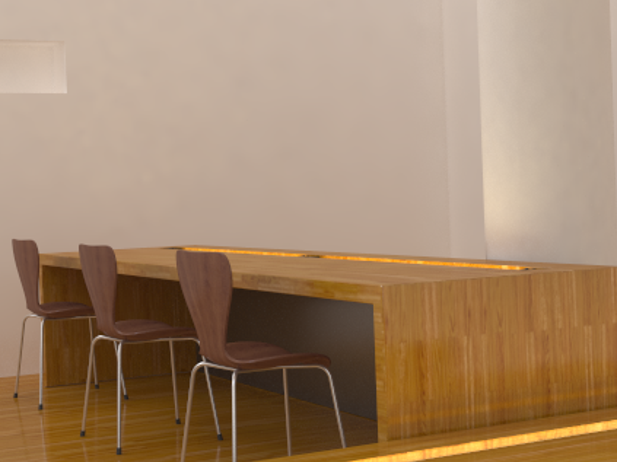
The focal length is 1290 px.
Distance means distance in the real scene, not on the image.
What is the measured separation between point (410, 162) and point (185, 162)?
1369 mm

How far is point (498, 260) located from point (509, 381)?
81 centimetres

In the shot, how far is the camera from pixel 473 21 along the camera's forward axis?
7.23 metres

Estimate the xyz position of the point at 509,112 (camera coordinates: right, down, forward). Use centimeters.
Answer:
(63, -37, 400)

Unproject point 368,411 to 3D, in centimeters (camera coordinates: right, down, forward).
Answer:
(22, 67, 477)

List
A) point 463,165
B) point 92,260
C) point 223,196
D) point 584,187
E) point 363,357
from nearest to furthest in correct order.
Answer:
point 584,187 → point 92,260 → point 363,357 → point 223,196 → point 463,165

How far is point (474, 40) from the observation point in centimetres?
723

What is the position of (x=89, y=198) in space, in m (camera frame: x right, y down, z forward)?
(-1.09, -0.16, 6.60)

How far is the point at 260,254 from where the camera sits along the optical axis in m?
5.30

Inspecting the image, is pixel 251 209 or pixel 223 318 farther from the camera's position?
pixel 251 209

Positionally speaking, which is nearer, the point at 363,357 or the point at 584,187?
the point at 584,187

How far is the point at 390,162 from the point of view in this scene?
737cm

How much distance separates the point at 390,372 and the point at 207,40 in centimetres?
401

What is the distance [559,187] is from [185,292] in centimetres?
118

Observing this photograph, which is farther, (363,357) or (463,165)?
(463,165)

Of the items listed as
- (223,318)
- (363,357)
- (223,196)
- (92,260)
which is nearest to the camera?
(223,318)

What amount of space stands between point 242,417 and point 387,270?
142 centimetres

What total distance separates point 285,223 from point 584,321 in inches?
148

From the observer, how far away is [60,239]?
654 centimetres

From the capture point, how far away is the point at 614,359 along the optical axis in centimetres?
349

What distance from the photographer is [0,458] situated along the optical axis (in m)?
4.38

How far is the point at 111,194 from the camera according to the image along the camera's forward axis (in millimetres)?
6651

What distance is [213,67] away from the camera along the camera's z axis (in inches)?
271
